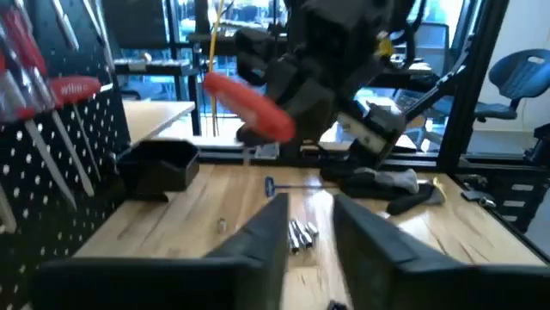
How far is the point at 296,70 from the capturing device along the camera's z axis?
0.779 ft

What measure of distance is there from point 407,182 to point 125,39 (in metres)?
3.14

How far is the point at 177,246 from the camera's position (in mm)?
402

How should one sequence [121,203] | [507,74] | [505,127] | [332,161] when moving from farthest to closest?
[505,127] → [507,74] → [332,161] → [121,203]

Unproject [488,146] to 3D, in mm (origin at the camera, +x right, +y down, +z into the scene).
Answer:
(1751, -90, 2284)

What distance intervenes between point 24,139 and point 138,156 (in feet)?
0.59

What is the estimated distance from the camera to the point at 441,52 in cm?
258.8

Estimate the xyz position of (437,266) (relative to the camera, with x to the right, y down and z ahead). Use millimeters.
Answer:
(32, 21, 54)

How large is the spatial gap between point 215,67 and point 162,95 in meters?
2.16

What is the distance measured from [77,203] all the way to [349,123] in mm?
353

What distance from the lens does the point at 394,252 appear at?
0.06 m

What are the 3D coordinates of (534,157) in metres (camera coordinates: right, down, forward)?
(0.605, -0.001, 0.647)

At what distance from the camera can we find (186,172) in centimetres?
41.6

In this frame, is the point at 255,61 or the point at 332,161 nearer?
the point at 255,61

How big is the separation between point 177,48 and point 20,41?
9.789ft

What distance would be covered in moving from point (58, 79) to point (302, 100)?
266 mm

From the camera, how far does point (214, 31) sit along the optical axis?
2.815ft

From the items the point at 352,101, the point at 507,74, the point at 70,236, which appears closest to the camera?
the point at 352,101

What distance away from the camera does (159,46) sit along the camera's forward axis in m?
2.88

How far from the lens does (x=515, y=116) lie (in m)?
1.61

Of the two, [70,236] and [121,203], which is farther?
[121,203]

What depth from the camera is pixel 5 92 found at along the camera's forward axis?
233mm

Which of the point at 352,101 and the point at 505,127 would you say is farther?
the point at 505,127
